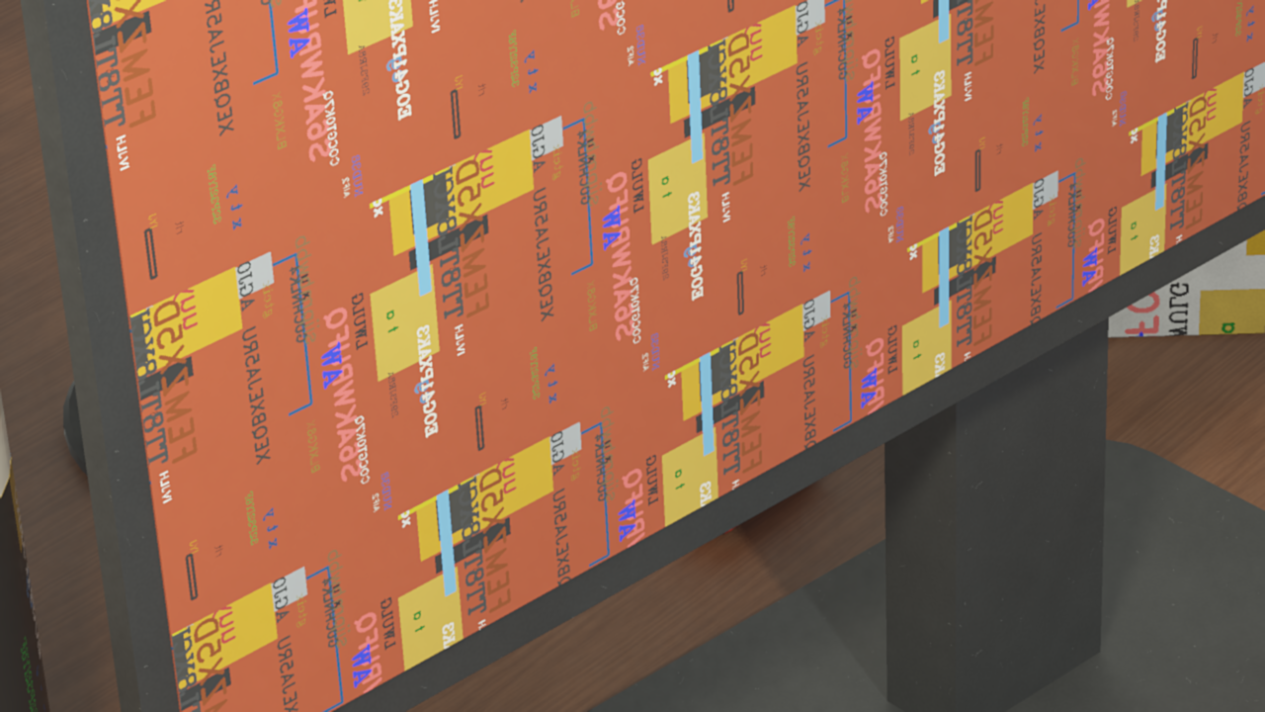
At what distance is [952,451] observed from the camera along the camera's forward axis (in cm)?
97.5

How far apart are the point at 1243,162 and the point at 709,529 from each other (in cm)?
18.4

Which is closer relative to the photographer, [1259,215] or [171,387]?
[171,387]

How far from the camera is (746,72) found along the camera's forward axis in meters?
0.852

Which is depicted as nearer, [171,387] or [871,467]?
[171,387]

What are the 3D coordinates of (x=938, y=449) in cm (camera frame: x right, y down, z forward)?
(7.6, 2.3, 97.9)

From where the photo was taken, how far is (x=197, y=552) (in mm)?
794

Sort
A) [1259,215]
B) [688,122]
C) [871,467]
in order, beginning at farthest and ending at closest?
[871,467] → [1259,215] → [688,122]

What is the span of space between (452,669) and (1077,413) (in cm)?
21.4

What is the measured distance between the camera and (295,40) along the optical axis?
760mm

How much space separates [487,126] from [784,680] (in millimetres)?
285

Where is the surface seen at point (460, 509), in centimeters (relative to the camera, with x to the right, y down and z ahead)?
(-3.7, 3.3, 84.3)

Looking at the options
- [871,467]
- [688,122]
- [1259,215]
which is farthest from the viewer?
[871,467]

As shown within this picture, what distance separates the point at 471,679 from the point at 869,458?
5.92 inches

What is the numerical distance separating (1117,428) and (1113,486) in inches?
1.79

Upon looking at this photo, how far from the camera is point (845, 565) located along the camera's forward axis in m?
1.091

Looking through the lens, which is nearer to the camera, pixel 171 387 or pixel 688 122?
pixel 171 387

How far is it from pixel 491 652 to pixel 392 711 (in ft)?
0.092

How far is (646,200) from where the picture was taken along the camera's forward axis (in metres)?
0.846

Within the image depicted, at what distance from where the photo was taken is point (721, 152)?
85.7 centimetres

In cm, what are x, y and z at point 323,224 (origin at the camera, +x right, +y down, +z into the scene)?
(-6.1, -2.6, 78.4)

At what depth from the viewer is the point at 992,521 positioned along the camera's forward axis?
99.6 cm

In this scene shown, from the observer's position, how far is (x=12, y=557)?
0.887m
